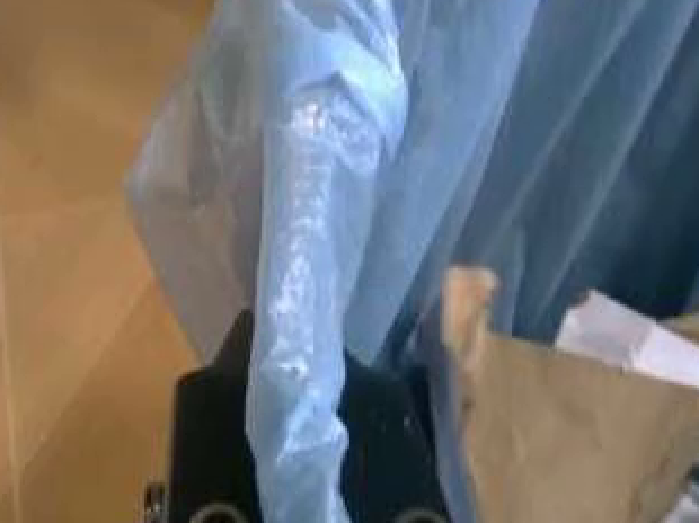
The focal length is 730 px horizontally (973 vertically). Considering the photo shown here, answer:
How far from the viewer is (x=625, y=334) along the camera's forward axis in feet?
0.678

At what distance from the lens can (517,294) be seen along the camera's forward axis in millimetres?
224

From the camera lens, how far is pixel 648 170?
21.4 cm

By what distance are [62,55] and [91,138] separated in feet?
0.315

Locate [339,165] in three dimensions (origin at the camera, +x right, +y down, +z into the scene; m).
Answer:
(-0.002, -0.010, 0.108)

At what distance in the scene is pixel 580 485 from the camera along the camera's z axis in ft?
0.621

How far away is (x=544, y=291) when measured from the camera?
22.3cm

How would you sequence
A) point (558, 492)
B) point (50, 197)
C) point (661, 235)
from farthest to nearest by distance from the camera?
point (50, 197), point (661, 235), point (558, 492)

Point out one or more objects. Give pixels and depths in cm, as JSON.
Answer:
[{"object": "trash bin", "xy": [675, 147], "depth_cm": 21.2}]

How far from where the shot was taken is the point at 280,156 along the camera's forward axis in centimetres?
10.6

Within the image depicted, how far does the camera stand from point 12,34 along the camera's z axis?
2.307ft

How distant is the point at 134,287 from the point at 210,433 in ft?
1.621

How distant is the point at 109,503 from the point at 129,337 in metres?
0.110

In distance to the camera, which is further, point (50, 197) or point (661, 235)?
point (50, 197)

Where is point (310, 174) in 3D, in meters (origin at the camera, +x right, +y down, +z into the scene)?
(-0.006, -0.009, 0.105)

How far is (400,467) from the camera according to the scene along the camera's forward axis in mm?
112

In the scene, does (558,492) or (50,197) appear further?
(50,197)

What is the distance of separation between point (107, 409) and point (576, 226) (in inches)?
15.65
